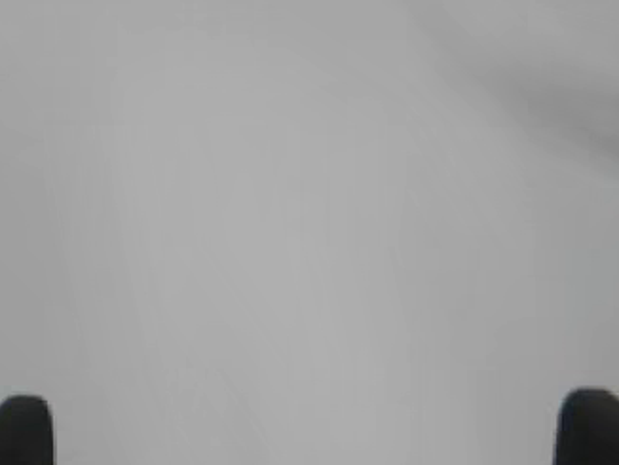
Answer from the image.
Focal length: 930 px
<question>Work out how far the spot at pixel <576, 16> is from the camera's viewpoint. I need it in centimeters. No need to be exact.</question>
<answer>59 centimeters</answer>
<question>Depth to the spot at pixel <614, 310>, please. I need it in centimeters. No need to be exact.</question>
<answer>44 centimeters</answer>
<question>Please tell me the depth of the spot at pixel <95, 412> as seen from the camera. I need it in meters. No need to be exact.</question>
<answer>0.40 meters</answer>
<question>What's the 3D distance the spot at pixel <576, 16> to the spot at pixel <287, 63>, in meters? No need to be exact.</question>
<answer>0.19 meters</answer>
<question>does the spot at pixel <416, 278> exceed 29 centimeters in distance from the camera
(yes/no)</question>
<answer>yes</answer>
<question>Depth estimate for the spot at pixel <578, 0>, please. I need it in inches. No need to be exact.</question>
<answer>24 inches</answer>
